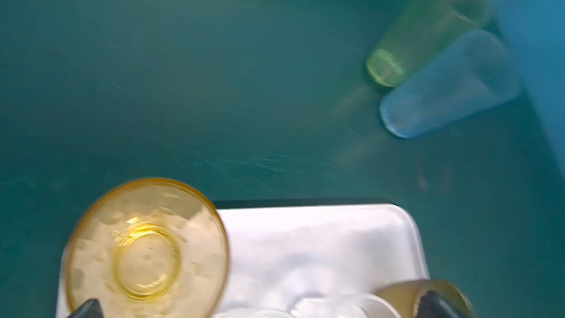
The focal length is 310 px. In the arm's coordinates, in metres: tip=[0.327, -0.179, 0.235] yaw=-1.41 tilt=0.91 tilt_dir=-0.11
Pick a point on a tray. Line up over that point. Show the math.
Tray: pixel (303, 251)
Where the gripper would land: (206, 294)
Offset right in the image ≈ 0.127 m
Offset up in the image ≈ 0.028 m
Image right, in the arm's axes = (cos(yaw), sin(yaw)) = (cos(-1.41), sin(-1.41)) = (0.160, -0.987)
Image up, in the arm's axes = (-sin(yaw), cos(yaw)) = (0.987, 0.160)
Move = offset right × image right + offset up × image up = 0.127 × (0.160, -0.987) + 0.028 × (0.987, 0.160) = (0.048, -0.121) m
Target = tip + move = (0.327, -0.179) + (0.048, -0.121) = (0.375, -0.300) m
Distance to move = √(0.048² + (-0.121)²) = 0.130 m
Lined up to begin with (within 0.02 m)? 0.130 ≥ 0.02, so no
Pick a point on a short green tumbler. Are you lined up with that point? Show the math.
Short green tumbler: pixel (448, 9)
Where the gripper would land: (206, 294)
Offset right in the image ≈ 0.260 m
Offset up in the image ≈ 0.262 m
Image right, in the arm's axes = (cos(yaw), sin(yaw)) = (cos(-1.41), sin(-1.41)) = (0.160, -0.987)
Image up, in the arm's axes = (-sin(yaw), cos(yaw)) = (0.987, 0.160)
Move = offset right × image right + offset up × image up = 0.260 × (0.160, -0.987) + 0.262 × (0.987, 0.160) = (0.300, -0.215) m
Target = tip + move = (0.327, -0.179) + (0.300, -0.215) = (0.627, -0.394) m
Distance to move = √(0.300² + (-0.215)²) = 0.369 m
Lined up (within 0.02 m)? 0.369 ≥ 0.02, so no
